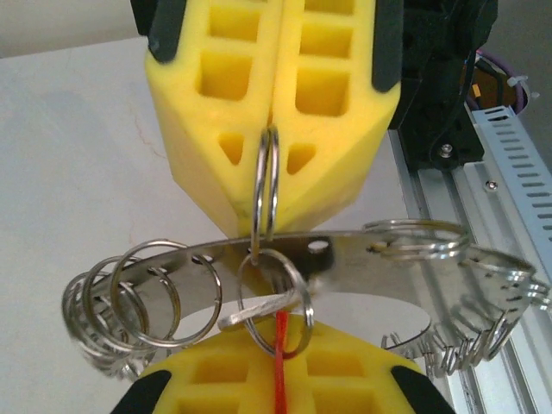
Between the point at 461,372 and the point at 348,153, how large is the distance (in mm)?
230

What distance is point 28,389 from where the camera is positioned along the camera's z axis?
26.4cm

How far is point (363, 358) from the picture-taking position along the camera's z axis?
0.221 ft

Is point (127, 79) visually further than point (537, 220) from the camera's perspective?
Yes

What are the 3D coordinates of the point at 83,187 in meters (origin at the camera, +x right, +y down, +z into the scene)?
(-0.222, -0.022, 0.386)

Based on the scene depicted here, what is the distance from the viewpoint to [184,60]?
0.064 m

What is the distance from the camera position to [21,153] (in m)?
0.442

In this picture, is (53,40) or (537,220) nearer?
(537,220)

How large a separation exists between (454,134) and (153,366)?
1.129ft

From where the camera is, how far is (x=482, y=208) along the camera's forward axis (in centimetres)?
29.1

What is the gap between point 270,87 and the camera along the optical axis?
2.53 inches

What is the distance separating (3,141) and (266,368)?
564 millimetres

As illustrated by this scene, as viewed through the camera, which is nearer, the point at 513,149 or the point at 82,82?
the point at 513,149

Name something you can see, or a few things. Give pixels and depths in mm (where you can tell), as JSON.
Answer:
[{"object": "small split ring", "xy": [268, 185]}, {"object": "loose rings", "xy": [130, 303]}, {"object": "key", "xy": [279, 347], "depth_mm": 69}, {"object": "keyring", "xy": [354, 259]}]

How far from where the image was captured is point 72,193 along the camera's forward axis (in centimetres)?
38.2

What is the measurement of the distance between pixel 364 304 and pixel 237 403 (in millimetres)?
220

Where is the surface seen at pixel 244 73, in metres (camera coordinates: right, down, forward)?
(-0.006, -0.026, 0.067)

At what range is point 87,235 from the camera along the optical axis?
1.129ft
